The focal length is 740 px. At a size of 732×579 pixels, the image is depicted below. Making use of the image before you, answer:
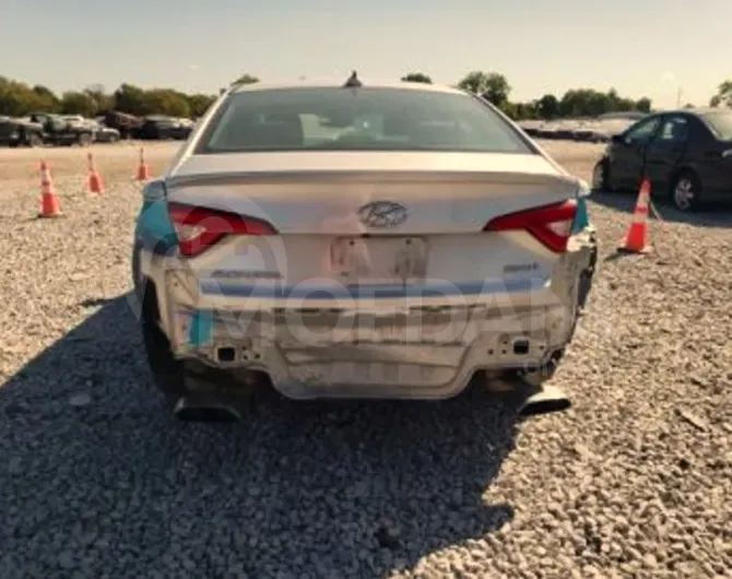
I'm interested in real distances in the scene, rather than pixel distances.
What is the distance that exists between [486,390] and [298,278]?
0.99 m

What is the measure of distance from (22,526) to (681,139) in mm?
10833

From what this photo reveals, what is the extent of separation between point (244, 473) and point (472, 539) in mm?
1058

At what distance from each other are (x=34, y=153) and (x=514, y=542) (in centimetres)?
3062

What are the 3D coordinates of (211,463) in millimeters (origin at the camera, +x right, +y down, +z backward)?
(-701, 791, -3352)

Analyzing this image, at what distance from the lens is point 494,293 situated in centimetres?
285

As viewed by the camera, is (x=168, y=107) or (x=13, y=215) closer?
(x=13, y=215)

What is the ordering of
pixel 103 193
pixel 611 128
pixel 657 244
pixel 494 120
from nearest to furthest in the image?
pixel 494 120, pixel 657 244, pixel 103 193, pixel 611 128

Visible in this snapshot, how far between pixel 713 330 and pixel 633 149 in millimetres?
7612

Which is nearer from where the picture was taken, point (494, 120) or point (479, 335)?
point (479, 335)

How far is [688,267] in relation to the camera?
741cm

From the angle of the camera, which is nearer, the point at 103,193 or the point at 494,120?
the point at 494,120

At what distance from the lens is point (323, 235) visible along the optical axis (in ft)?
8.99

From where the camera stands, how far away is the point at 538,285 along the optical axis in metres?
2.91

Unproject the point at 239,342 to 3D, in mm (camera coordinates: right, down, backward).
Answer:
(-484, 203, -2834)

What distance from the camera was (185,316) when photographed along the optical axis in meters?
2.84

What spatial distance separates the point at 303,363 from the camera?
290 centimetres

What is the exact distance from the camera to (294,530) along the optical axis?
2859mm

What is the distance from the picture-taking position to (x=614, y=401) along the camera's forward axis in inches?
161

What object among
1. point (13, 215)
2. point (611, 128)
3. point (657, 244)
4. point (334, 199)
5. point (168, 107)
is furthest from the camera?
point (168, 107)

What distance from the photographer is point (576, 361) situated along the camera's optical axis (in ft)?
15.4

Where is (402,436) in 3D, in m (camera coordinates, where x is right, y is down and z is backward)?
(0.18, 0.73, -3.65)

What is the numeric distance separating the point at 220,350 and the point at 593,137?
50955mm
